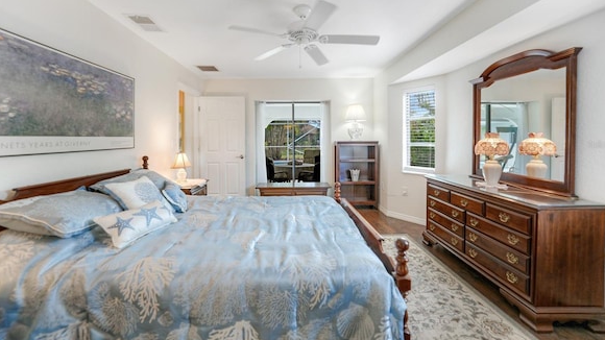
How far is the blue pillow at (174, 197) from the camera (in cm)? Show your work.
Edge pixels: (164, 183), (185, 211)
Actual span ≈ 33.3 cm
Apparent span = sqrt((185 - 164)^2 + (211 - 183)^2) = 35 px
Focal length ≈ 260 px
Depth = focal length * actual span / apparent span = 260 * 33.3 / 35 = 247.4 cm
